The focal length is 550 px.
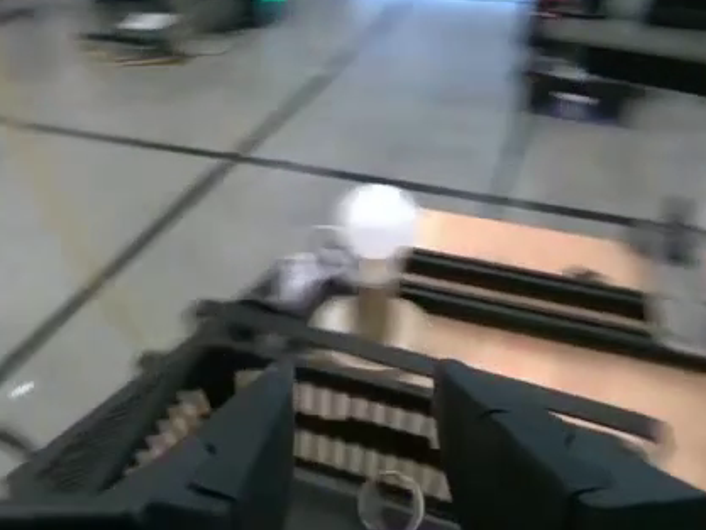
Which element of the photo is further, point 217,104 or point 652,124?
point 217,104

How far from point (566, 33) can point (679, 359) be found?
51.8cm

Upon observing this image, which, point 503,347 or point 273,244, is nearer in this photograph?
point 503,347

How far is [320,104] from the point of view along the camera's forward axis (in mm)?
3250

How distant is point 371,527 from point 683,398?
1.146 ft

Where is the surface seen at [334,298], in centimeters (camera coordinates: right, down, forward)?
(-1.8, 3.1, 49.9)

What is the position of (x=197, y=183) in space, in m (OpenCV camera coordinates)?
(-0.712, -0.369, 2.461)

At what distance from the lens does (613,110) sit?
3017mm

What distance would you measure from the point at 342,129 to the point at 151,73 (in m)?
1.634

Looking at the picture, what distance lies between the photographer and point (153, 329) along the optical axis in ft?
5.556

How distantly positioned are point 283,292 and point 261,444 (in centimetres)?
42.0

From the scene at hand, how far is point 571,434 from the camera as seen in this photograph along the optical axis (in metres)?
0.074

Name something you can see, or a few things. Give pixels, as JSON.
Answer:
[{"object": "small metal ring", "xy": [390, 500]}]

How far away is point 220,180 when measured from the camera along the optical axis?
8.172 ft

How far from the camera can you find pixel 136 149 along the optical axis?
9.002 ft

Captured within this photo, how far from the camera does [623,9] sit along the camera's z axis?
804 millimetres

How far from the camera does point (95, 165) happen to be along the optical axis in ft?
8.592

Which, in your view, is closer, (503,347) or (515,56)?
(503,347)
